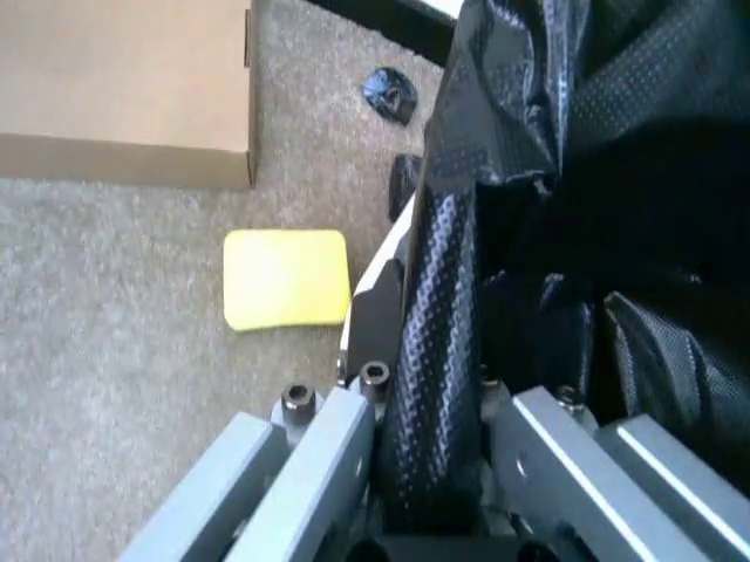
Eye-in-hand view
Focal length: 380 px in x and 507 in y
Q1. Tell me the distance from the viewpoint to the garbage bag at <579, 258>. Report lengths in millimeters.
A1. 124 millimeters

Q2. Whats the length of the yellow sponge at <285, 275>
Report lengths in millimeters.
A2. 112 millimeters

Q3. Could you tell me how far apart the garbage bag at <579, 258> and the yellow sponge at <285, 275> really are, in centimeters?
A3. 26.9 centimeters

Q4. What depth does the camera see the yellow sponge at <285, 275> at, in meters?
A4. 0.348 meters

